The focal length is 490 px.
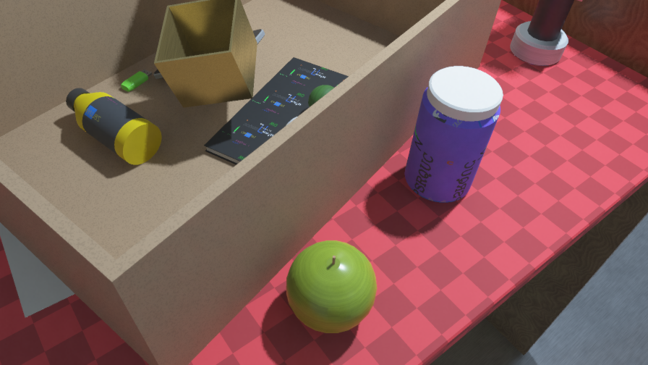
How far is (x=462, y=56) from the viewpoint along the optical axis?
641 mm

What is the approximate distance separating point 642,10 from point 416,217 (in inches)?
19.09

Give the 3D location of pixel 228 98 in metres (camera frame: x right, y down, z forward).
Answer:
(-0.111, -0.097, 0.567)

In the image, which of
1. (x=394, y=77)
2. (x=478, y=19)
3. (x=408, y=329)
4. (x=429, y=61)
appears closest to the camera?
(x=408, y=329)

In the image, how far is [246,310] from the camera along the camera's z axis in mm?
463

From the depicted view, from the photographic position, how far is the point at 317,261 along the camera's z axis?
16.37 inches

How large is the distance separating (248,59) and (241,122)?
8.7 centimetres

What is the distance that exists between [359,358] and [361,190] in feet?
0.65

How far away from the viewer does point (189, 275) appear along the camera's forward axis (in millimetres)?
356

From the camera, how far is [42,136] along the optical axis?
0.60 m

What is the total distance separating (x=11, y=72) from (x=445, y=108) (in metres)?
0.50

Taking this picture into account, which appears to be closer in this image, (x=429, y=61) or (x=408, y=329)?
(x=408, y=329)

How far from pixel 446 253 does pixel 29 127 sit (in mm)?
529

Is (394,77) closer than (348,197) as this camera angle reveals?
Yes

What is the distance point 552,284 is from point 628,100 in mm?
531

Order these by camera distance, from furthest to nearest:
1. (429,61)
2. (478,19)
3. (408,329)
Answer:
(478,19)
(429,61)
(408,329)

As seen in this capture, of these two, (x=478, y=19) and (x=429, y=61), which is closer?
(x=429, y=61)

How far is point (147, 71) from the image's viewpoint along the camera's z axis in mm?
686

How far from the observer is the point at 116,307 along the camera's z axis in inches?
13.41

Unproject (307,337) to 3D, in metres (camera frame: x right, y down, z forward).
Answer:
(-0.015, 0.142, 0.448)

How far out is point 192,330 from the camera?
402 mm

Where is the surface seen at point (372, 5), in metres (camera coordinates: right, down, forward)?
(0.078, -0.283, 0.782)

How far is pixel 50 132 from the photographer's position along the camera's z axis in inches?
23.91
